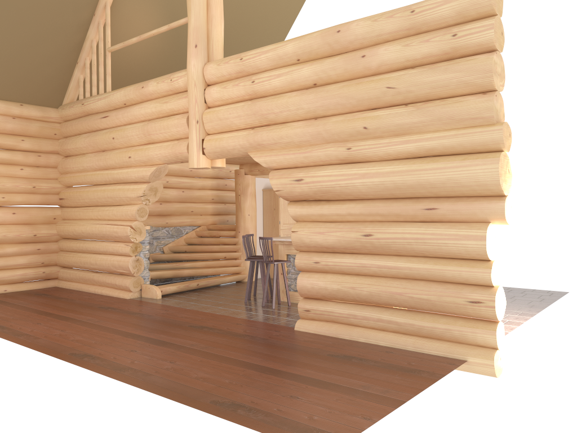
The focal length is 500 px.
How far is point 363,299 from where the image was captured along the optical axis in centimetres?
690

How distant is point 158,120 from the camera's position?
981cm

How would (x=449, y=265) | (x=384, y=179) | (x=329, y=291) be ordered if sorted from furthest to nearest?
(x=329, y=291), (x=384, y=179), (x=449, y=265)

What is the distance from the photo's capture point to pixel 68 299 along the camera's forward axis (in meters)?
10.5

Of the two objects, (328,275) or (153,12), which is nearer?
(328,275)

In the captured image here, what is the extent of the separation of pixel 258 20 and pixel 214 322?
9.74 meters

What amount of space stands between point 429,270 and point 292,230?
2.25 meters

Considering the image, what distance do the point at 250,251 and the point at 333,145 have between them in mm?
4028

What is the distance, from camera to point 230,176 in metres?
14.3

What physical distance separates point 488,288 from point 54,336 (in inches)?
236

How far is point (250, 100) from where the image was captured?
8.49m

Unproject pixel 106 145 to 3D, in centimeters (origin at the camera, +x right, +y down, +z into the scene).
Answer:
(-401, -157, 1102)

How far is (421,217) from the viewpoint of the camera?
21.2 ft

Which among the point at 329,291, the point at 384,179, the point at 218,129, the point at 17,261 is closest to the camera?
the point at 384,179

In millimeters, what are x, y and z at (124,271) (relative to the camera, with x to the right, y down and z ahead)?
(-3472, 1161, 10563)

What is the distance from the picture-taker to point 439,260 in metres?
6.28

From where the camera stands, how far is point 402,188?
6484 millimetres

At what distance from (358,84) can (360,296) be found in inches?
115

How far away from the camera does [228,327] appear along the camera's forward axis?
306 inches

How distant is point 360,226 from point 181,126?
423 cm

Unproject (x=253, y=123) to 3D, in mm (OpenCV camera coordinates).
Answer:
(-583, -1535, 8277)

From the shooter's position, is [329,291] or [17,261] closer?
[329,291]

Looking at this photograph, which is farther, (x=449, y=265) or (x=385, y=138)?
(x=385, y=138)
